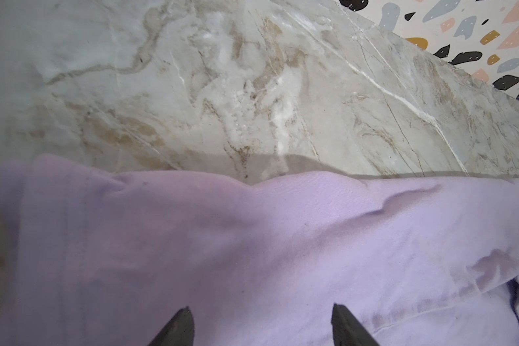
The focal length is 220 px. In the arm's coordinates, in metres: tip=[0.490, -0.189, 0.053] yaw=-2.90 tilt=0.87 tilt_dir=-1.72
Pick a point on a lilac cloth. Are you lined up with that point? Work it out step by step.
Lilac cloth: pixel (131, 247)
Spot straight below the gripper: (237, 312)
Offset right in the picture ≈ -0.057 m
Offset up in the picture ≈ 0.031 m
Picture right, in the arm's axes = (cos(yaw), sin(yaw)) = (cos(-2.90), sin(-2.90)) = (-0.971, -0.239)
Picture up, in the arm's axes = (-sin(yaw), cos(yaw)) = (0.239, -0.971)
Move = offset right × picture right + offset up × picture up = -0.057 × (-0.971, -0.239) + 0.031 × (0.239, -0.971) = (0.063, -0.016) m
Goal = tip + move = (0.490, -0.189) + (0.063, -0.016) = (0.553, -0.205) m
Length of the move = √(0.063² + (-0.016)²) = 0.065 m
Lined up (within 0.02 m)? 0.065 ≥ 0.02, so no
